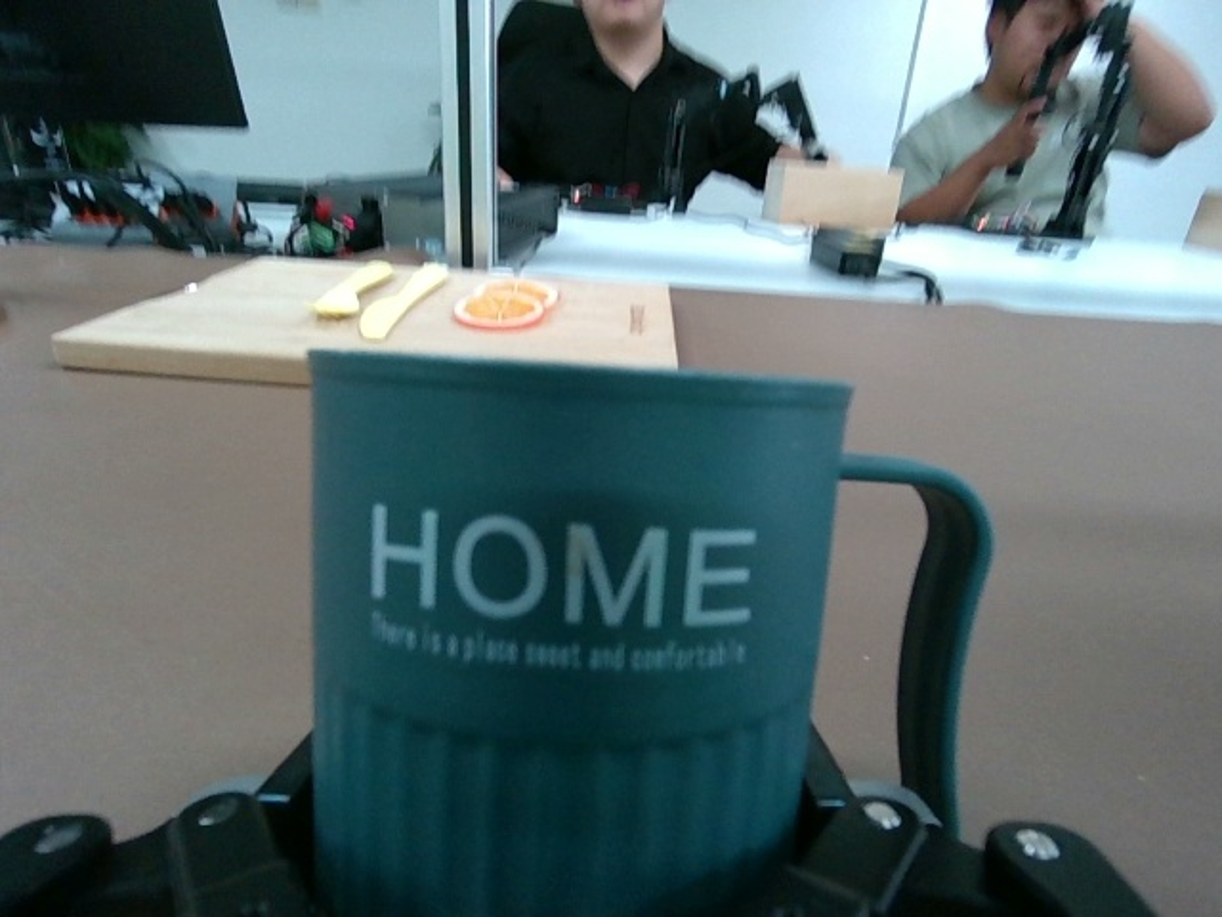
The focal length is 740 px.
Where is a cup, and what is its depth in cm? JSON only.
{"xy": [569, 558], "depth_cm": 7.7}
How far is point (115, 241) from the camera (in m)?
0.713
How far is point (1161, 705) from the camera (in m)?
0.200
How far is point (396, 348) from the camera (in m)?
0.398
